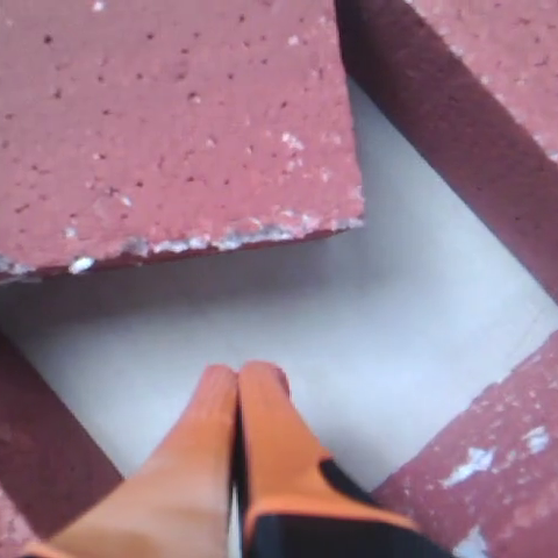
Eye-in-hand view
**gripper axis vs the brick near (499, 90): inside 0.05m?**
no

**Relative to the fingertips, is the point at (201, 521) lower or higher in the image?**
In the image, the point at (201, 521) appears lower than the fingertips.

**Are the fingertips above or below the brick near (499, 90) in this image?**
In the image, the fingertips are below the brick near (499, 90).

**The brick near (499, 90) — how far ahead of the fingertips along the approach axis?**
16mm or so.

